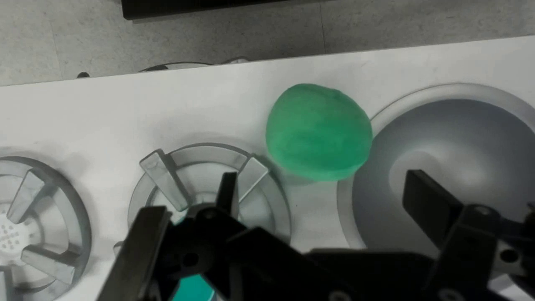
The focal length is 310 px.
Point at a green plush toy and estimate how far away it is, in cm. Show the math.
Position in the image: (318, 130)
Edge pixels: (268, 119), (370, 147)
Span in the image = sqrt((370 - 268)^2 + (147 - 119)^2) = 106 px
Real span ≈ 7.7 cm
Depth = focal length * real span / span in the image = 310 * 7.7 / 106 = 22.5 cm
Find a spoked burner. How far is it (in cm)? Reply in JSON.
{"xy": [45, 229], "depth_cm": 28.8}
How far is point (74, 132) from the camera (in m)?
0.280
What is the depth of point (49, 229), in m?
0.288
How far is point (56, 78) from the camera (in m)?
0.743
